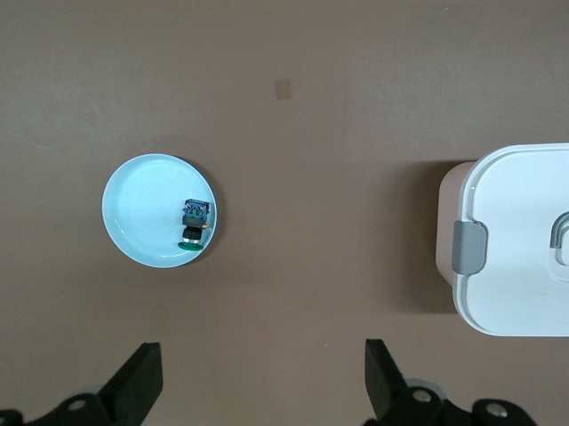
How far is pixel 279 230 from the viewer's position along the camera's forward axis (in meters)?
0.566

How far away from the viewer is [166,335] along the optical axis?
607 millimetres

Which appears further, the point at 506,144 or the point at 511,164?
the point at 506,144

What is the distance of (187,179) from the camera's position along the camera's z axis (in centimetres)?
55.3

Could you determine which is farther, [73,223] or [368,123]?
[73,223]

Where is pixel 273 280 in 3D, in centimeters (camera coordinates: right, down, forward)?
(-2.3, 10.7, 58.2)

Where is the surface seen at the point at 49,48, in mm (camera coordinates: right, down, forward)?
(-368, -261, 528)

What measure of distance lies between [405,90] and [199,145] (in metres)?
0.330

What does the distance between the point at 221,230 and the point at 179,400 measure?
33.5 centimetres

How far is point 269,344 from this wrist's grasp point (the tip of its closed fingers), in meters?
0.468

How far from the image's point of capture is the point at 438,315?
58.3cm

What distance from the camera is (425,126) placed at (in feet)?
1.736

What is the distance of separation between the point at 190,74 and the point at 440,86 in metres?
0.381

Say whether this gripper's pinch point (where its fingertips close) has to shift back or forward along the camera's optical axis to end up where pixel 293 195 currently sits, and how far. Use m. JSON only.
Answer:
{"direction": "forward", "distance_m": 0.391}

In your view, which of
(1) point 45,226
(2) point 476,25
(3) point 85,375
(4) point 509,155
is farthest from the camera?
(3) point 85,375

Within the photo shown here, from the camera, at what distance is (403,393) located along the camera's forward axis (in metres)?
0.108

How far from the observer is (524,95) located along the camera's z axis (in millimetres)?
516

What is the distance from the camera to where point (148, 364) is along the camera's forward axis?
0.137 meters

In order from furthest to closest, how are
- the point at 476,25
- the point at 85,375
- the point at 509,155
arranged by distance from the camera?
the point at 85,375
the point at 476,25
the point at 509,155

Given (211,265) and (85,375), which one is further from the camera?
(85,375)

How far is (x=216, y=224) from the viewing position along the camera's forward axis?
1.862 feet

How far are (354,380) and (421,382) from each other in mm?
117

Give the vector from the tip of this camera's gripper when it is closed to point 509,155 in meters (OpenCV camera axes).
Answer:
(0.259, -0.131, 0.217)

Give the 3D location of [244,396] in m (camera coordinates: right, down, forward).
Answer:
(-0.077, 0.327, 0.623)

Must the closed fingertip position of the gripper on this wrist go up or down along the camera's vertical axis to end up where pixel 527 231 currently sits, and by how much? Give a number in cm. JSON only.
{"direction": "up", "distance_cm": 4.6}

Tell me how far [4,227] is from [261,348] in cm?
48.7

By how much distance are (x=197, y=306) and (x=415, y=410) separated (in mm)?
543
